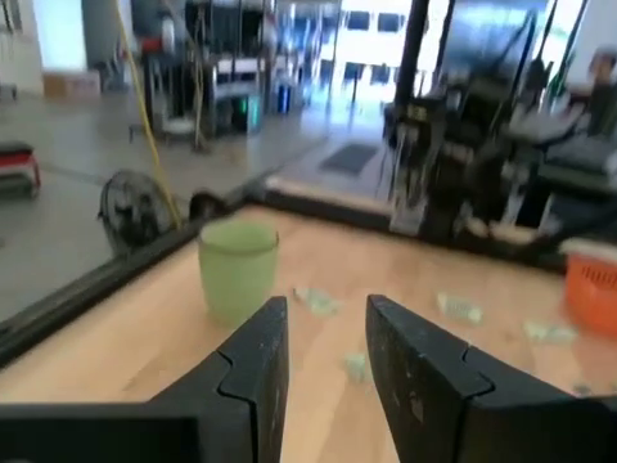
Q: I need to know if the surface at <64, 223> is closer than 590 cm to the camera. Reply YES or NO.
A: YES
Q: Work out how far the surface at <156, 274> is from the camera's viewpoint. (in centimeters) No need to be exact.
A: It's 56 cm away.
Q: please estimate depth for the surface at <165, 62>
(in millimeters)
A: 4429 mm or so.
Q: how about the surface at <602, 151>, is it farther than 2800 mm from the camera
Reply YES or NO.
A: NO
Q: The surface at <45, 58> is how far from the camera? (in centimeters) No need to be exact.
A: About 553 cm.
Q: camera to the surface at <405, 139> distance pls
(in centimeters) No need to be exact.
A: The camera is 56 cm from the surface at <405, 139>.
